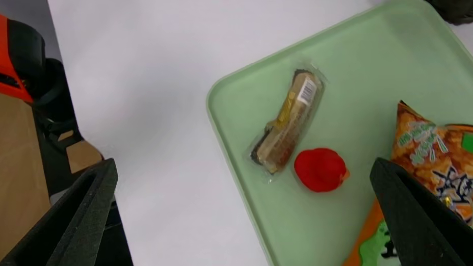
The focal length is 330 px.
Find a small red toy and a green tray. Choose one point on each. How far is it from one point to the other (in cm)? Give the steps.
Small red toy: pixel (321, 169), depth ≈ 31.5 cm
Green tray: pixel (391, 56), depth ≈ 36.5 cm
Offset across the image ≈ 16.0 cm
Depth offset = 36.5 - 31.5 = 5.0 cm
Distance = √(offset across the image² + depth offset²) = √(16.0² + 5.0²) = 16.8 cm
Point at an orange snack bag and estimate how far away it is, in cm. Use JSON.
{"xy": [454, 156], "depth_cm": 26.6}
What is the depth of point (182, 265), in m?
0.357
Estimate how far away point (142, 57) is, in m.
0.446
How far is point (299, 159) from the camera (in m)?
0.333
